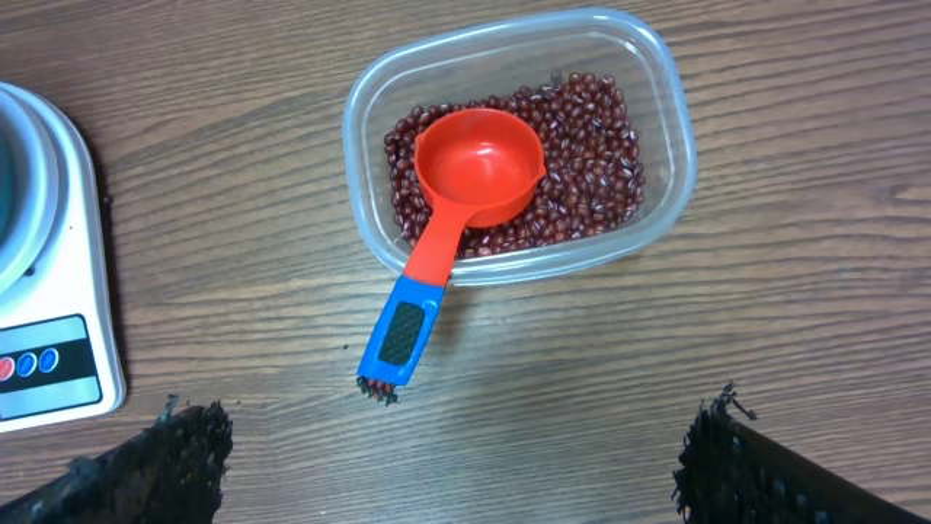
Question: How long is the blue grip at its longest point?
Answer: 43 millimetres

Question: Looking at this photo, what's the depth of the container at (476, 63)?
Answer: 236 millimetres

Question: How far from the blue grip at (396, 347) is the scoop at (480, 168)?
Answer: 115 millimetres

Question: Estimate the blue grip's real width, not how big it looks in the image.
Answer: 23 millimetres

Question: Which sits in front relative to the camera, the blue grip or the scoop at (480, 168)?
Answer: the blue grip

